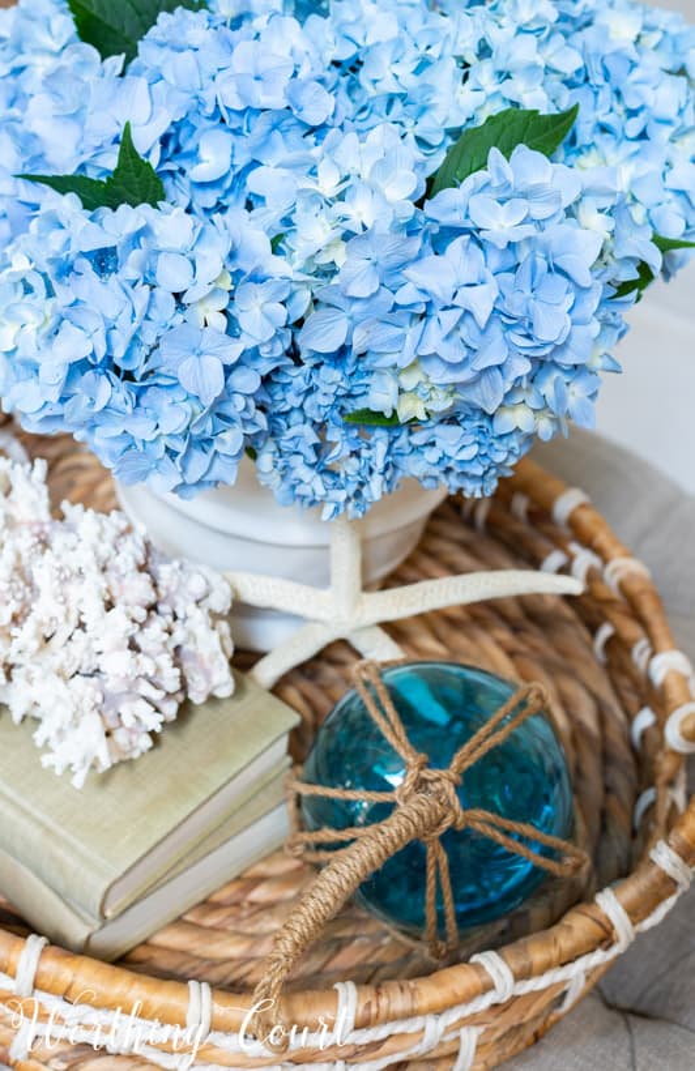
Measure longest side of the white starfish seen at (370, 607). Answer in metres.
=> It's about 0.158 m long.
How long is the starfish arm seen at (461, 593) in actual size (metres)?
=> It's 0.102 m long.
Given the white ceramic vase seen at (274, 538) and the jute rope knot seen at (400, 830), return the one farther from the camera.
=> The farther one is the white ceramic vase.
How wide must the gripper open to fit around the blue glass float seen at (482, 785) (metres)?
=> About 0.115 m, judging by the image.
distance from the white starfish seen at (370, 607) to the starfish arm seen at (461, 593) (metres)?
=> ~0.044 m
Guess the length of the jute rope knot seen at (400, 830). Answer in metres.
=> I'd guess 0.170 m.
